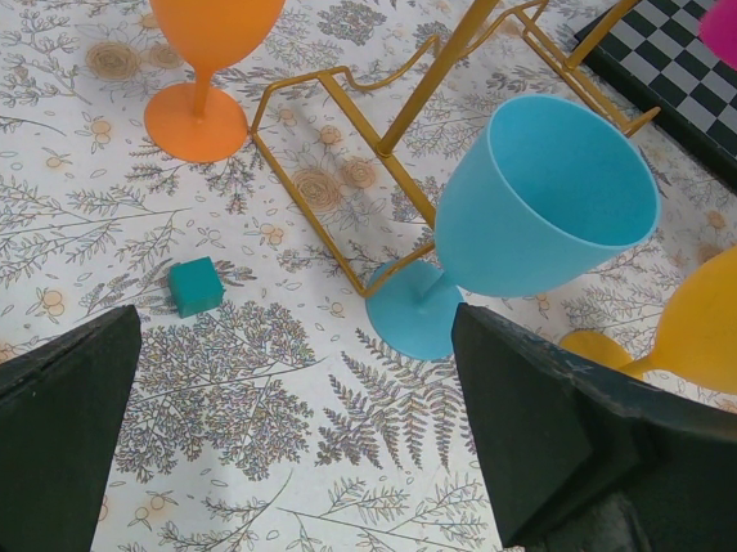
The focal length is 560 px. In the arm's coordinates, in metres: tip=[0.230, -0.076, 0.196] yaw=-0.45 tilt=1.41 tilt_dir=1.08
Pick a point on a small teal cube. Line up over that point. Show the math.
Small teal cube: pixel (198, 288)
Where the gripper would land: (216, 449)
Gap right in the picture ~ -0.020 m
Gap up in the picture ~ 0.085 m
Picture right, in the arm's axes = (cos(yaw), sin(yaw)) = (cos(-0.45), sin(-0.45)) = (0.900, -0.435)
Picture up, in the arm's axes = (-sin(yaw), cos(yaw)) = (0.435, 0.900)
Move = gap right * picture right + gap up * picture up = -0.020 * (0.900, -0.435) + 0.085 * (0.435, 0.900) = (0.019, 0.085) m
Target = tip + move = (0.230, -0.076) + (0.019, 0.085) = (0.249, 0.009) m
Distance to move = sqrt(0.019**2 + 0.085**2) = 0.087 m
Lined up already (within 0.02 m)? 0.087 >= 0.02, so no
